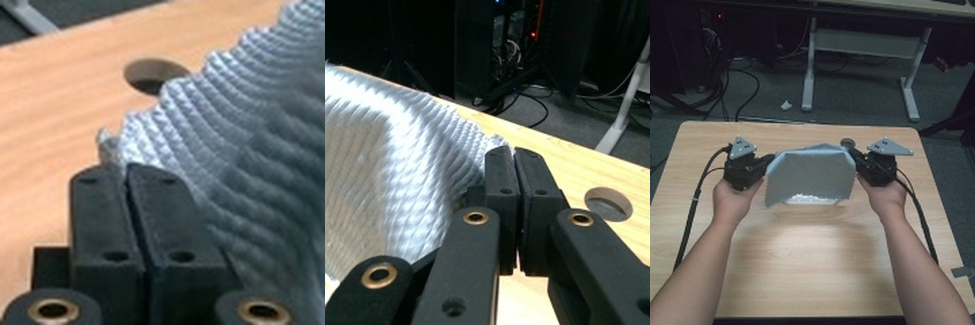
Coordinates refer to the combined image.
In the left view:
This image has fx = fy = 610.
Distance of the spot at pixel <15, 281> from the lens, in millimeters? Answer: Approximately 268 mm
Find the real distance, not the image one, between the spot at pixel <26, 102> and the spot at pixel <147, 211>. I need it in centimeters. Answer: Approximately 29.4 cm
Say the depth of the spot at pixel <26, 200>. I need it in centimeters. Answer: Approximately 31.0 cm
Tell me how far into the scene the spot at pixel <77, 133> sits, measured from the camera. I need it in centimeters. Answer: Approximately 36.1 cm
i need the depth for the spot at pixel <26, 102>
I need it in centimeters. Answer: Approximately 37.5 cm
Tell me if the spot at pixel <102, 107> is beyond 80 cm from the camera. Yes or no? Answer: No
